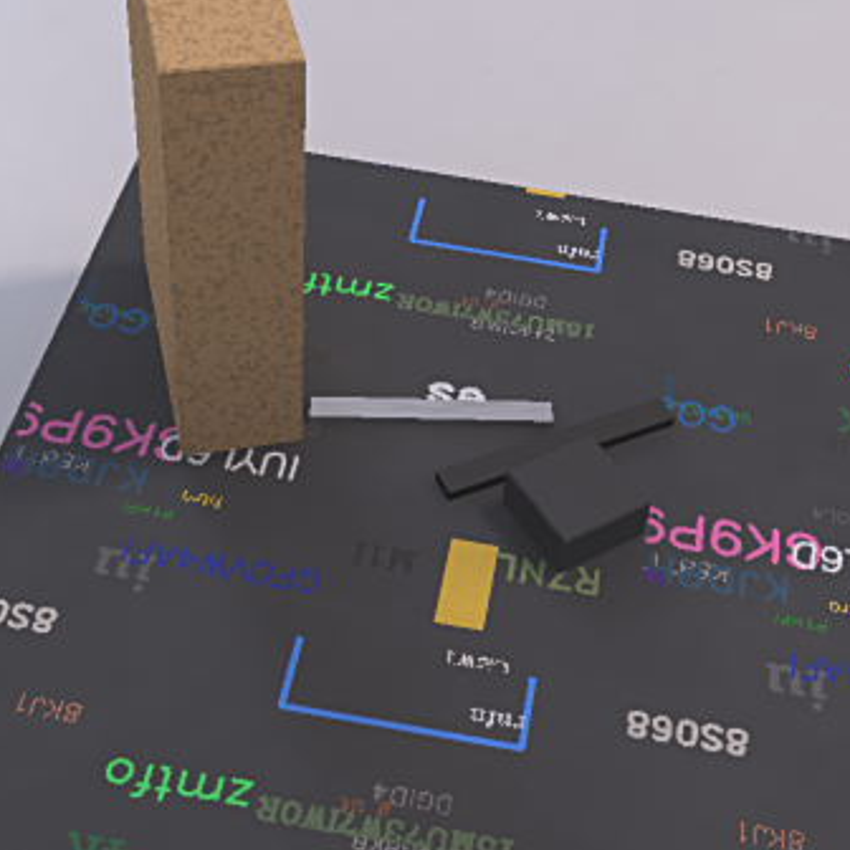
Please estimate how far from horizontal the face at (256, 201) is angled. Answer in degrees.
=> 90
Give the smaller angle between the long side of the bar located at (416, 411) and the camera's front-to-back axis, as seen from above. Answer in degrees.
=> 85
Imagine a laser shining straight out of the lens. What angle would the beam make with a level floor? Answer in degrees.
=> 48
